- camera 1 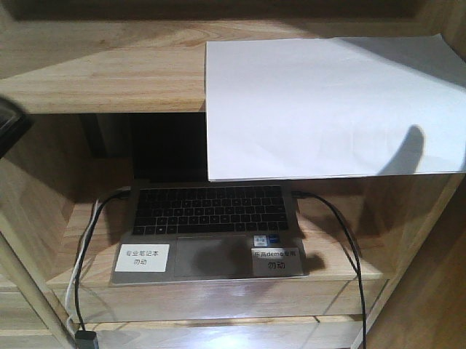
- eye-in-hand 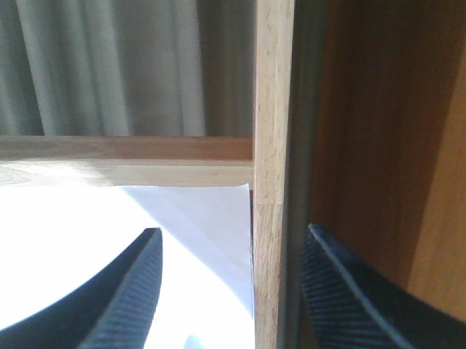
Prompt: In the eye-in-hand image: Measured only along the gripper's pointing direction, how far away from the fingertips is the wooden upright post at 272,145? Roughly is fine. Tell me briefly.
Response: Roughly 69 millimeters ahead of the tips.

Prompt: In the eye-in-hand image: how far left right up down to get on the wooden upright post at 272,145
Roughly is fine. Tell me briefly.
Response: 21 millimeters to the right and 14 millimeters up, roughly.

